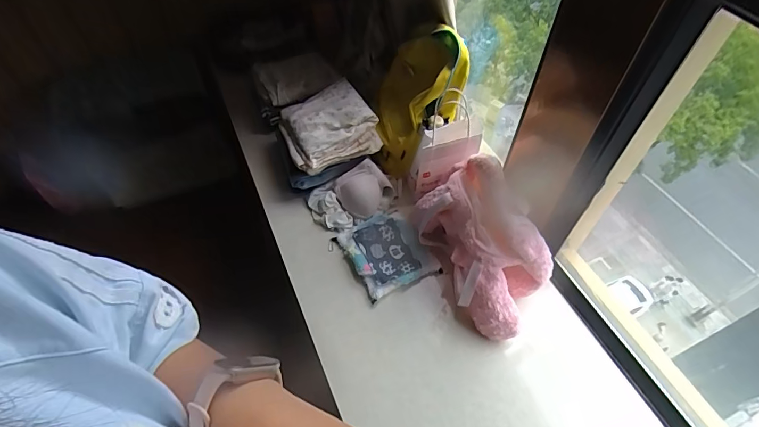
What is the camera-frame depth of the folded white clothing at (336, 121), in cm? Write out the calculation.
Edge pixels: (288, 150), (376, 115)
True size across the line of sight ≈ 27.1 cm
Size in the image = √((376 − 288)² + (150 − 115)²) = 95 px
Focal length ≈ 420 px
Depth = focal length × true size ÷ size in the image = 420 × 27.1 ÷ 95 = 119.8 cm
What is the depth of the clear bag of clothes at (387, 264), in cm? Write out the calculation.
Edge pixels: (367, 219), (407, 284)
True size across the line of sight ≈ 19.9 cm
Size in the image = √((407 − 367)² + (284 − 219)²) = 76 px
Depth = focal length × true size ÷ size in the image = 420 × 19.9 ÷ 76 = 110.0 cm
